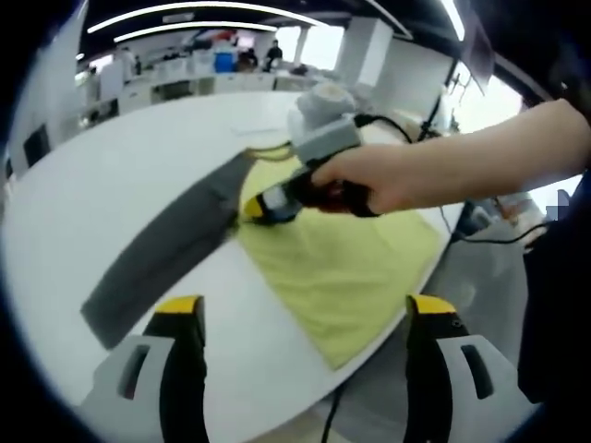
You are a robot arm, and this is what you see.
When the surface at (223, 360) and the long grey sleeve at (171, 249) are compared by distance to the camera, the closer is the surface at (223, 360).
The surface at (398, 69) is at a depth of 136.2 inches.
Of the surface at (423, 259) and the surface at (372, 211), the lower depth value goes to the surface at (372, 211).
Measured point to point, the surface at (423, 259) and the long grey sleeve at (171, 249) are 16.5 inches apart.
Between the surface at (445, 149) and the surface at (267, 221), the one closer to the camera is the surface at (445, 149).
